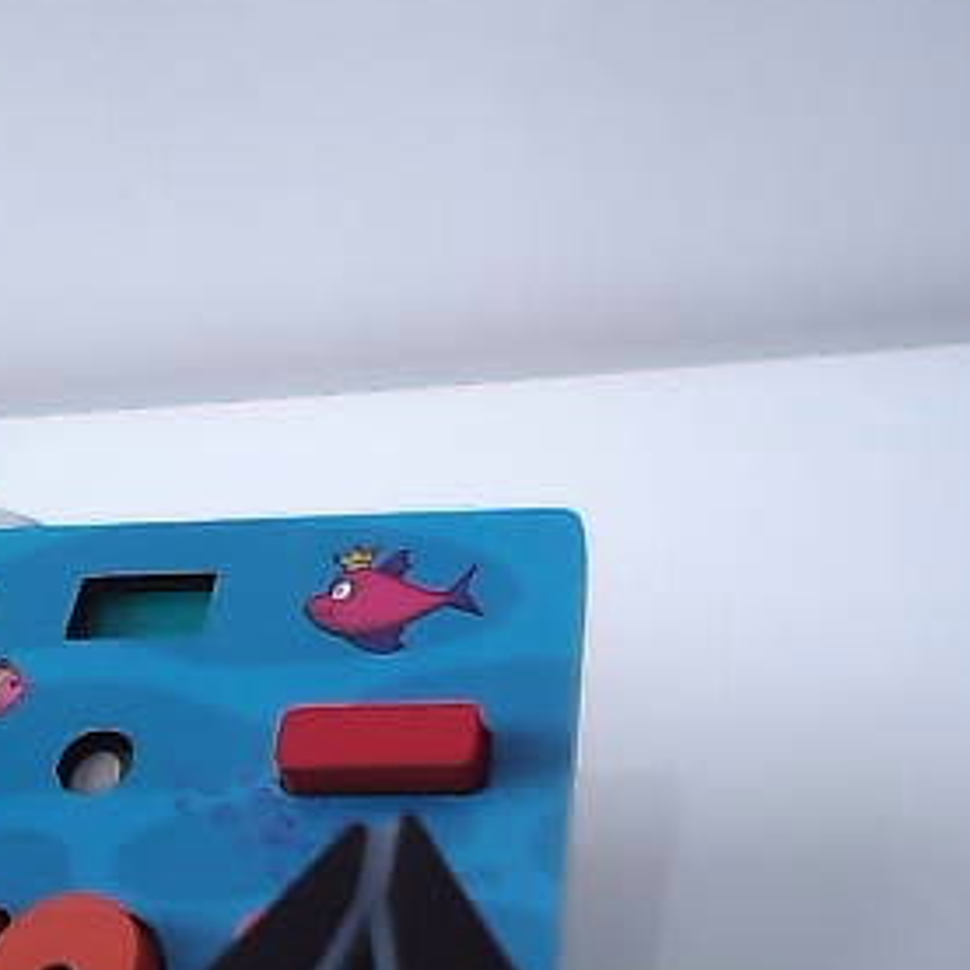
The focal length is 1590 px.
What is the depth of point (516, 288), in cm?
56.7
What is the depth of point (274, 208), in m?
0.558
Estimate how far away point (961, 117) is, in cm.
51.8
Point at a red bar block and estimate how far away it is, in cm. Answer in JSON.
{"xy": [379, 751], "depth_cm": 24.3}
